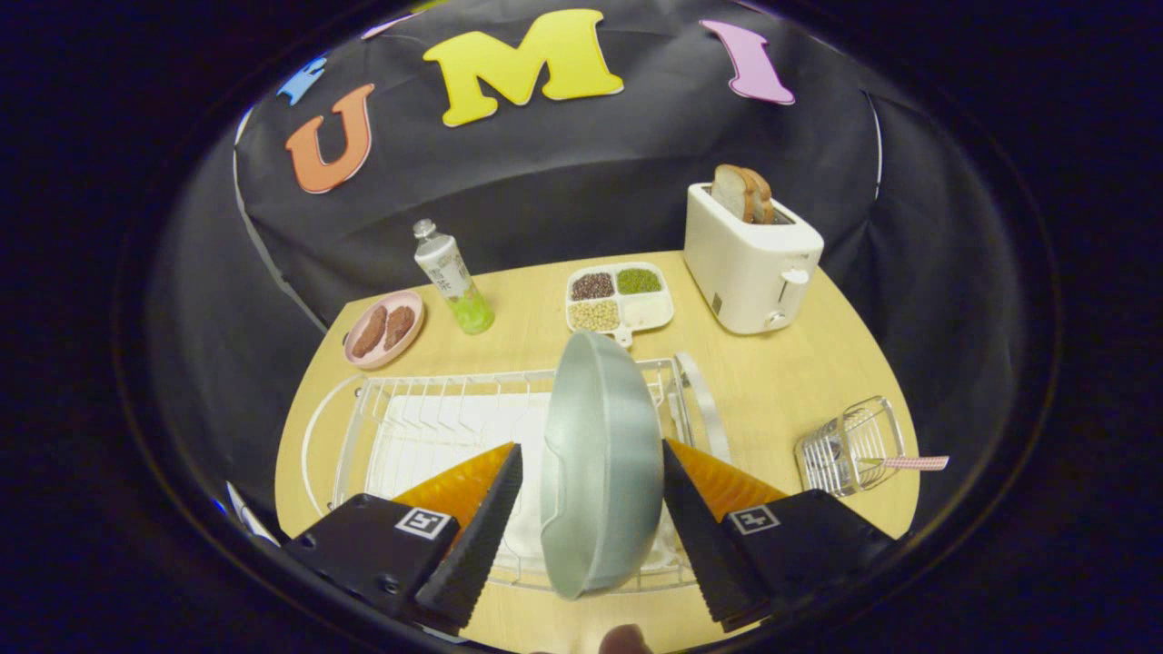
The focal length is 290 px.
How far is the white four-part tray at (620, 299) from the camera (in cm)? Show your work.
True size ≈ 17.1 cm
Edge pixels: (565, 303), (672, 303)
Size in the image = 672 - 565 = 107 px
Depth = focal length × true size / size in the image = 290 × 17.1 / 107 = 46.3 cm
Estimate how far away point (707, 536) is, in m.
0.066
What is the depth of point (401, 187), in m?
0.427
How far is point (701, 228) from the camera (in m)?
0.376
